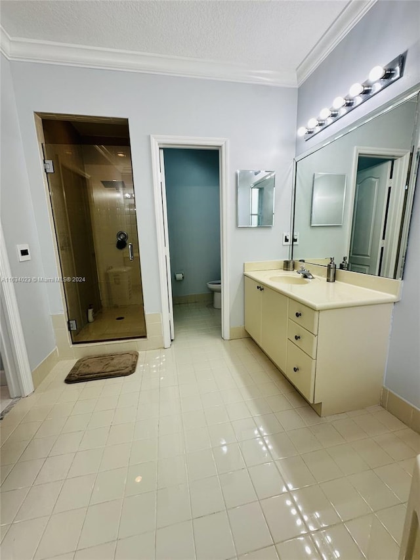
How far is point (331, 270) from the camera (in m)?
1.844
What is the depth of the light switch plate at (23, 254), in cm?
179.9
